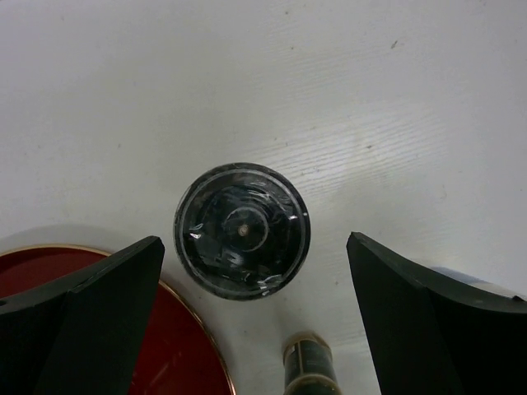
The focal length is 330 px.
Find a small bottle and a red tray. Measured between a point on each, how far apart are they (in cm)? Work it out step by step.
Small bottle: pixel (308, 358), depth ≈ 22.7 cm
Red tray: pixel (179, 361), depth ≈ 27.4 cm
Gap across the image ≈ 10.6 cm
Depth gap = 27.4 - 22.7 = 4.7 cm
Distance = sqrt(gap across the image^2 + depth gap^2) = sqrt(10.6^2 + 4.7^2) = 11.6 cm
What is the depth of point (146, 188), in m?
0.284
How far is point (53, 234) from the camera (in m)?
0.287
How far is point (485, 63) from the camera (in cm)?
27.0
